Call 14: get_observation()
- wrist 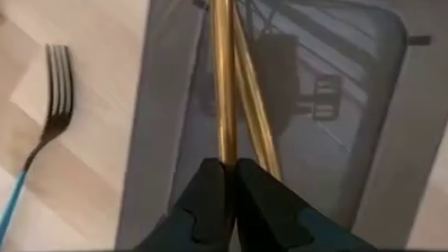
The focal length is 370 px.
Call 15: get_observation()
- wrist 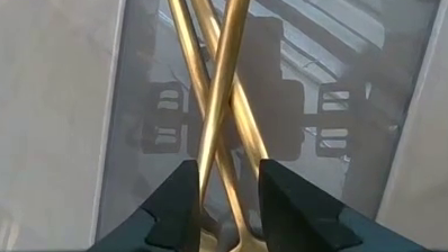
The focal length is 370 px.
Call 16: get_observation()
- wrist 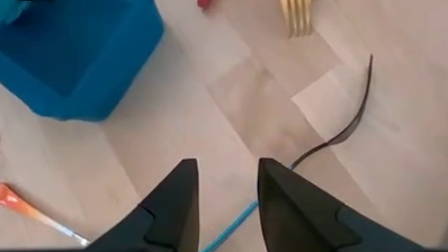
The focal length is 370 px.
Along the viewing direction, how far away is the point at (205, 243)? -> About 10.7 inches
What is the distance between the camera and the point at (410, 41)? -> About 10.8 inches
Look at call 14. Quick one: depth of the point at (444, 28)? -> About 8.4 inches
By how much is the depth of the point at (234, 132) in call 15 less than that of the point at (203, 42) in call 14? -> 2.9 inches
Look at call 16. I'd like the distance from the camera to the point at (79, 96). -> About 9.8 inches
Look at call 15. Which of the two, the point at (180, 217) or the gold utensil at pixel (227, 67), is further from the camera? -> The gold utensil at pixel (227, 67)
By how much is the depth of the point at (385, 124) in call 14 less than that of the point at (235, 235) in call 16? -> 1.6 inches
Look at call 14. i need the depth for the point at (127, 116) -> About 9.5 inches
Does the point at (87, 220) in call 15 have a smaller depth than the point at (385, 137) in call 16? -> Yes
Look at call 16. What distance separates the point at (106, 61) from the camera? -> About 10.1 inches
